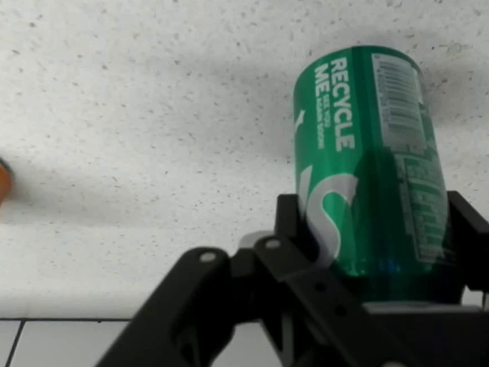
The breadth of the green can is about 0.05 m.
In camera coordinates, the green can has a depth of 0.15 m.
